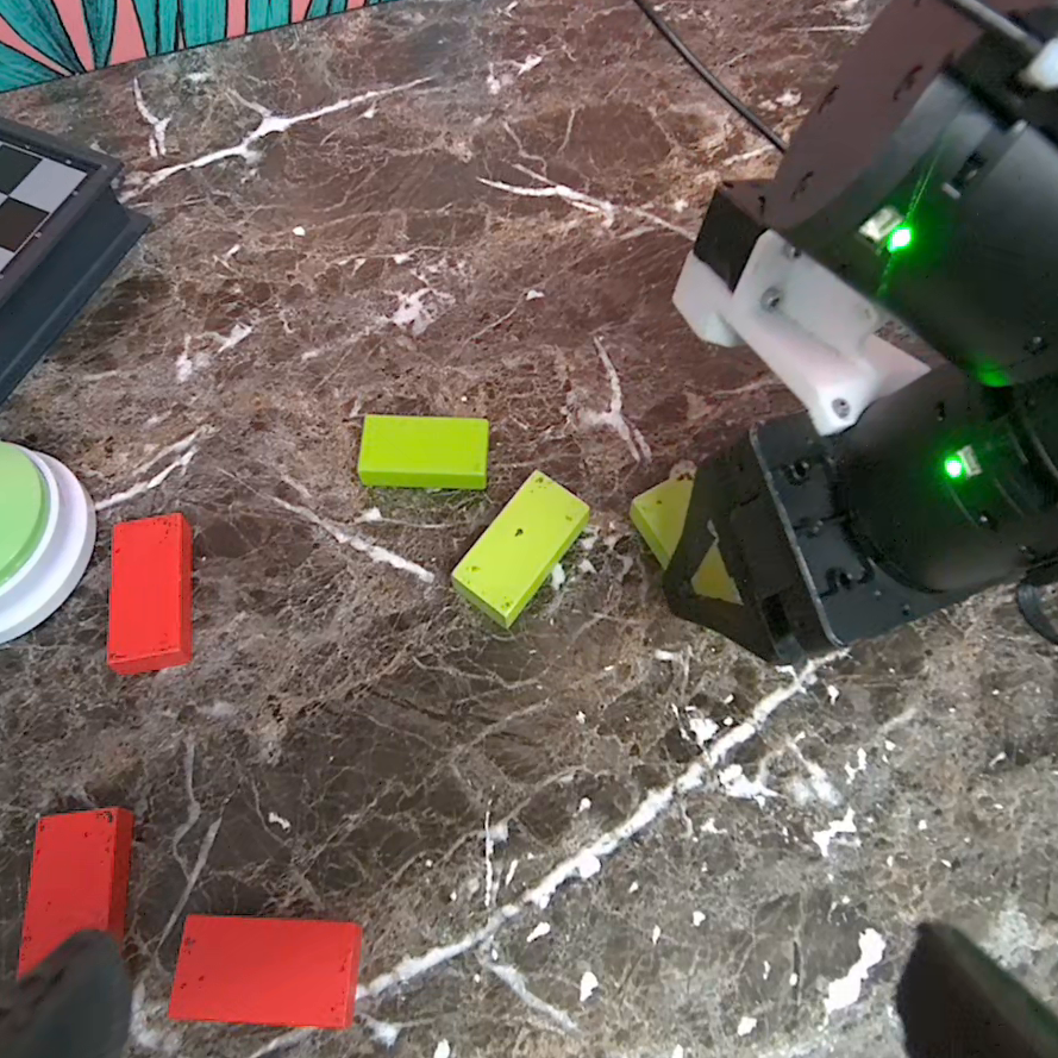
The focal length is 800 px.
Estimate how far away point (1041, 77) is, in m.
0.125
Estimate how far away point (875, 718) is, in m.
0.317
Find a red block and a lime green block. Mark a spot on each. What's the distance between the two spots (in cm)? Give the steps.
Red block: at (262, 970), depth ≈ 27.1 cm
Lime green block: at (532, 533), depth ≈ 34.0 cm
Offset in the image plane ≈ 16.6 cm
Depth offset = 34.0 - 27.1 = 6.9 cm
Total distance = √(offset in the image plane² + depth offset²) = √(16.6² + 6.9²) = 18.0 cm
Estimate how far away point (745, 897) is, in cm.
29.0
